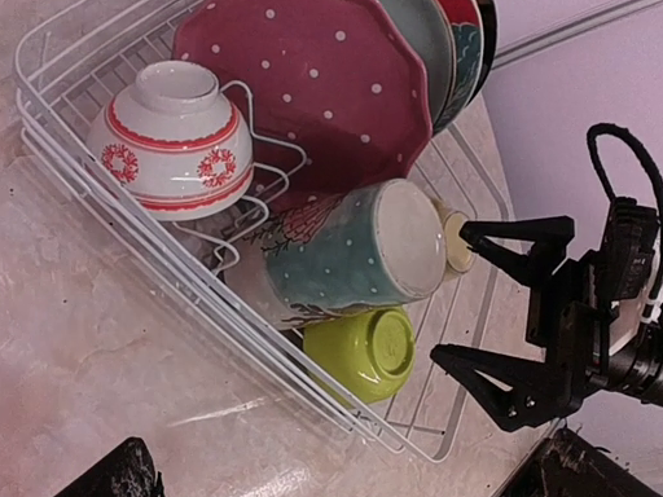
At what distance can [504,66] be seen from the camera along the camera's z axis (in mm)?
838

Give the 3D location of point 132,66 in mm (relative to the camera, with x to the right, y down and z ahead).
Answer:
(-165, -149, 334)

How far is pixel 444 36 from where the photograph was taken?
0.979 ft

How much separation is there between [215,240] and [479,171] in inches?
20.44

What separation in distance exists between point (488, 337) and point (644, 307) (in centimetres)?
45.7

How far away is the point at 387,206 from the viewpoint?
0.25 m

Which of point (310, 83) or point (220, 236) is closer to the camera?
point (310, 83)

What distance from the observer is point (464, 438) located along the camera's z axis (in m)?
0.56

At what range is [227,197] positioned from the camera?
0.851ft

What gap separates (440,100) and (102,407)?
0.33 m

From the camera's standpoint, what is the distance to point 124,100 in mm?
234

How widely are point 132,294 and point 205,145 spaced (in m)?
0.13

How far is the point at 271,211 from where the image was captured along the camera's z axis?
373 millimetres

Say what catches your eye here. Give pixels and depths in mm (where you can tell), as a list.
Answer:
- patterned mug (347, 251): 258 mm
- pink-dotted plate (316, 70): 294 mm
- lime green bowl (365, 351): 355 mm
- pale yellow cup (456, 241)
- small red-white bowl (174, 140): 230 mm

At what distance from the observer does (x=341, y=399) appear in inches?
15.10

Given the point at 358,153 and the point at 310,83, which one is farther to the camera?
the point at 358,153

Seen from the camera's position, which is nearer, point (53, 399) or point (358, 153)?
point (53, 399)

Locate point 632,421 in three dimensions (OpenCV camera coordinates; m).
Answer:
(0.591, 0.346, 0.724)
